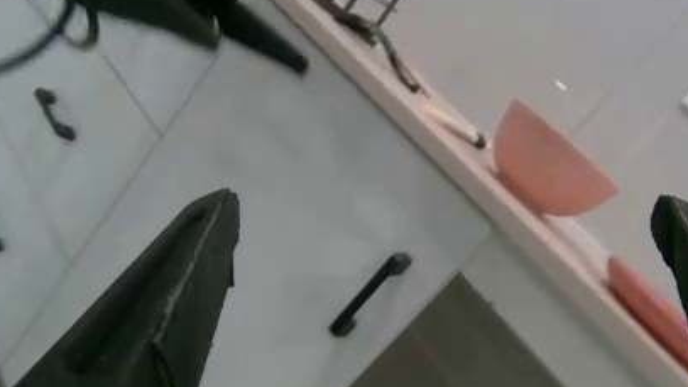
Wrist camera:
Query: what depth is the pink plate at pixel column 656, row 313 at
In cm, please. Tell me briefly.
Result: 39.7cm or so.
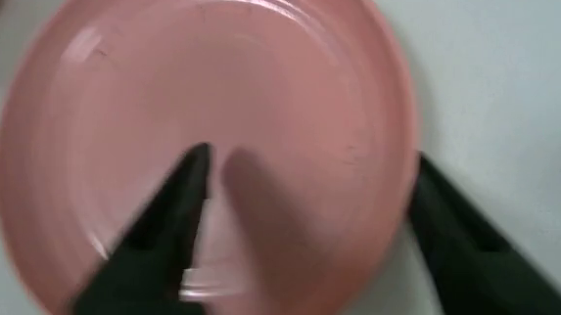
Query: what depth is the spot at column 89, row 78 at
In cm, please. Tell me briefly.
Result: 15.9cm or so.
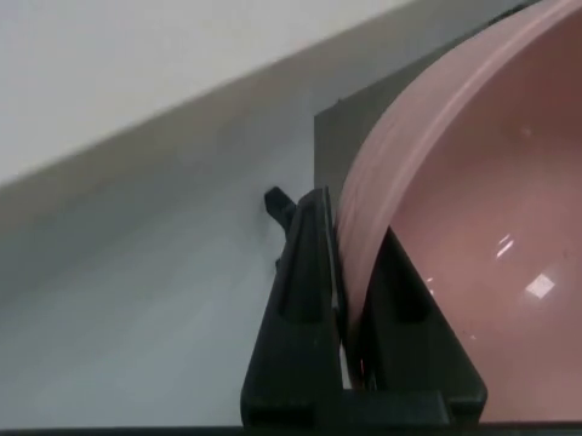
Query: what depth is the pink bowl at pixel column 514, row 242 at
In cm, please. Tell me briefly.
Result: 14.8cm or so.
